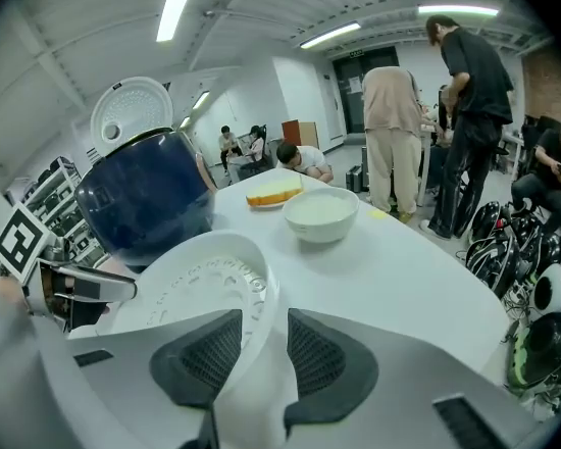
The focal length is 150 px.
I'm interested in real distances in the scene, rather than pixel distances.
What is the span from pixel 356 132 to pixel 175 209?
5.05m

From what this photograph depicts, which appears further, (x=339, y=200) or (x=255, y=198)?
(x=255, y=198)

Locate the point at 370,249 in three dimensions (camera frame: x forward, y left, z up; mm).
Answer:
(171, -108, -29)

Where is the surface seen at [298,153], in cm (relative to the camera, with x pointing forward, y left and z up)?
(151.0, -18.9, 72.5)

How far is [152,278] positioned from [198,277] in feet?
0.23

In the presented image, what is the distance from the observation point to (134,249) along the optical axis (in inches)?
7.60

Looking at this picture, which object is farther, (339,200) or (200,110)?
(200,110)

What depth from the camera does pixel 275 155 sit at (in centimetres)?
306.9

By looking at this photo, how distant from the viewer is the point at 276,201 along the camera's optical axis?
31.7 cm

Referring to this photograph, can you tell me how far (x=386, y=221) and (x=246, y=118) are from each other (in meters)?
4.25

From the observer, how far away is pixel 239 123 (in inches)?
142.79

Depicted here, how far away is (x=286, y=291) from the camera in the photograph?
6.11 inches

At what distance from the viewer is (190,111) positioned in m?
4.07

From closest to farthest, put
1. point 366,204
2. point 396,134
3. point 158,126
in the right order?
1. point 366,204
2. point 158,126
3. point 396,134

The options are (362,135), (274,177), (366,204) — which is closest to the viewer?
(366,204)

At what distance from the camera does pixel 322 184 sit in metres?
0.37

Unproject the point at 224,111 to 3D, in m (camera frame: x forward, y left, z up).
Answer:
(3.613, 1.477, 3.175)

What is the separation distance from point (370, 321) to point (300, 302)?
66 millimetres

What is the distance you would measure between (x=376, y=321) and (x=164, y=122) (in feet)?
1.97

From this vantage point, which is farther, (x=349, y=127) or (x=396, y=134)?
(x=349, y=127)

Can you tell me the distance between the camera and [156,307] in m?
0.14

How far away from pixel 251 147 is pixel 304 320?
3328 mm

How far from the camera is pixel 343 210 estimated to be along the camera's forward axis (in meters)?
0.20
